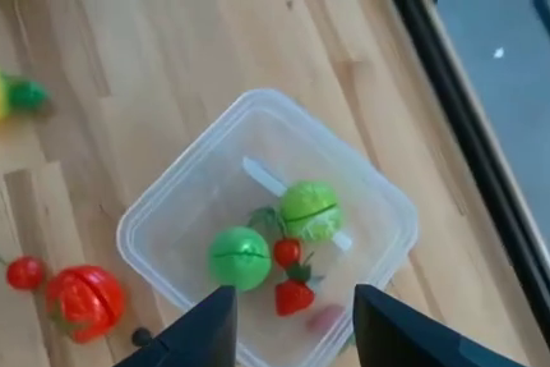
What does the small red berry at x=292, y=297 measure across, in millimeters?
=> 30
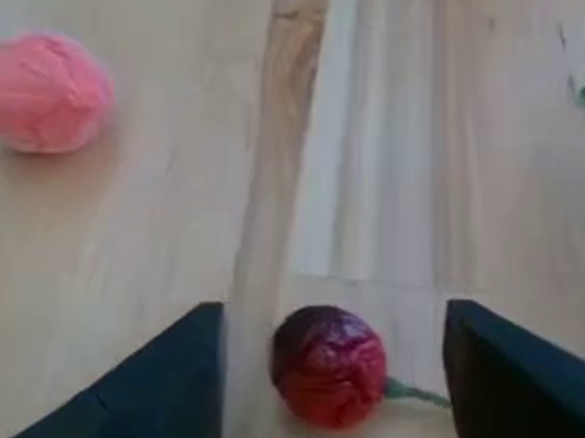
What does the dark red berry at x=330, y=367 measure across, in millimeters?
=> 20
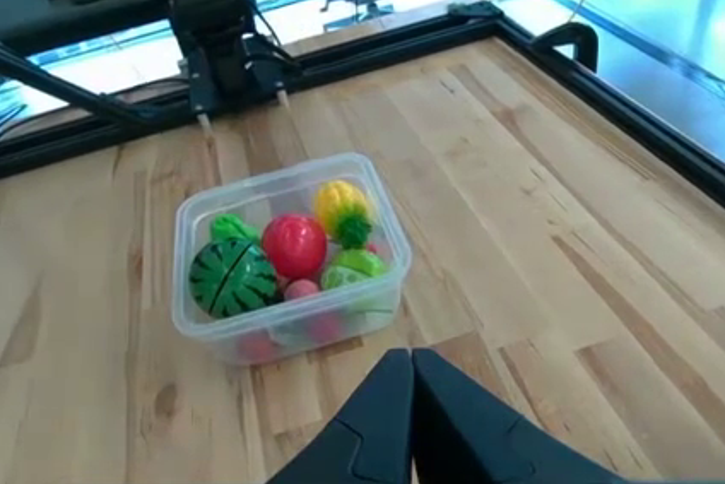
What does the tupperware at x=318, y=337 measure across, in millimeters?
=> 172
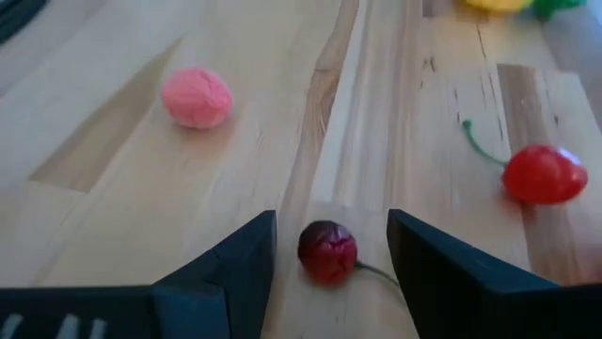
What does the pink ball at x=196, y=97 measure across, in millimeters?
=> 30
